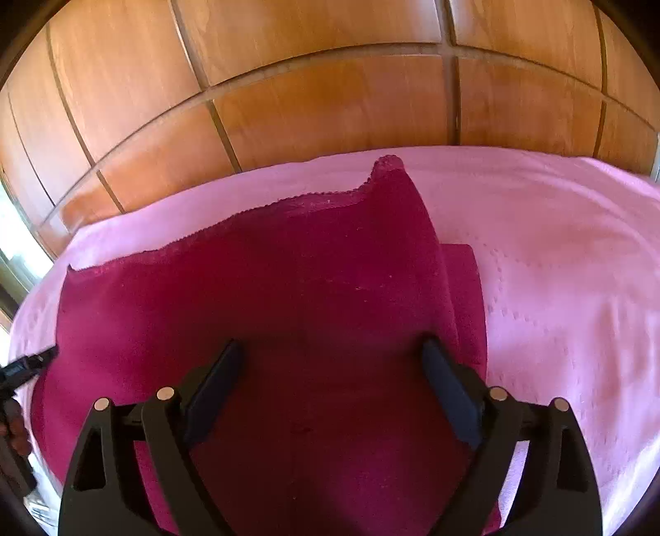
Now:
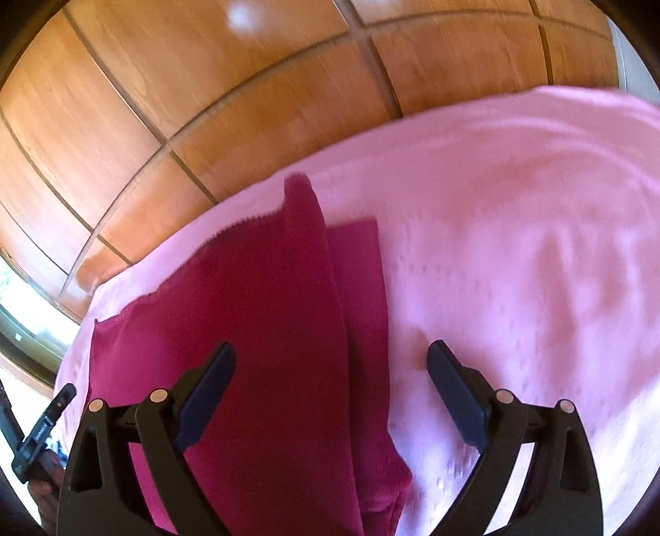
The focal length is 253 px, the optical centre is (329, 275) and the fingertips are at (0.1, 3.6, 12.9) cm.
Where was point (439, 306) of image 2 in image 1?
[526, 355]
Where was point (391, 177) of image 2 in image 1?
[462, 204]
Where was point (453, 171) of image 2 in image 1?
[524, 217]
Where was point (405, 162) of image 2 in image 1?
[474, 192]
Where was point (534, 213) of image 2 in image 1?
[595, 280]
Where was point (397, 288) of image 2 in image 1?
[490, 330]
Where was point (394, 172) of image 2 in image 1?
[464, 199]
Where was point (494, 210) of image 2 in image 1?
[566, 267]
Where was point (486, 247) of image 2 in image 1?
[562, 302]
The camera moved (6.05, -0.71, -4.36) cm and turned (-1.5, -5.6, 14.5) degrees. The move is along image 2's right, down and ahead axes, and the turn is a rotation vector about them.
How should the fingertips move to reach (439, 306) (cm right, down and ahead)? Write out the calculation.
In image 1: (526, 355)
Lens distortion: too large to triangulate
Depth ≈ 13.7 cm
Right of the camera ≈ 6.4 cm
Down from the camera ≈ 1.8 cm
Offset = (right, down, depth) - fingertips = (6.4, 1.8, 13.7) - (0.1, 3.6, 12.9) = (6.3, -1.8, 0.8) cm
Between the fingers? no
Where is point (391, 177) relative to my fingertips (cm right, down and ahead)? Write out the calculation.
In image 1: (462, 204)
Lens distortion: too large to triangulate
Depth ≈ 23.3 cm
Right of the camera ≈ 6.1 cm
Down from the camera ≈ -9.7 cm
Offset = (right, down, depth) - fingertips = (6.1, -9.7, 23.3) - (0.1, 3.6, 12.9) = (6.0, -13.3, 10.4) cm
Between the fingers? no
